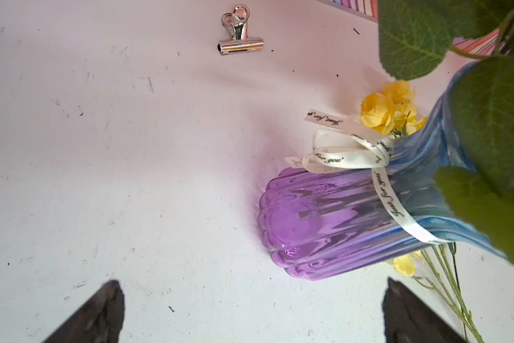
Which of the printed cream ribbon at 348,145 or the silver binder clip at 241,44 is nearest the gripper's fingertips? Answer: The printed cream ribbon
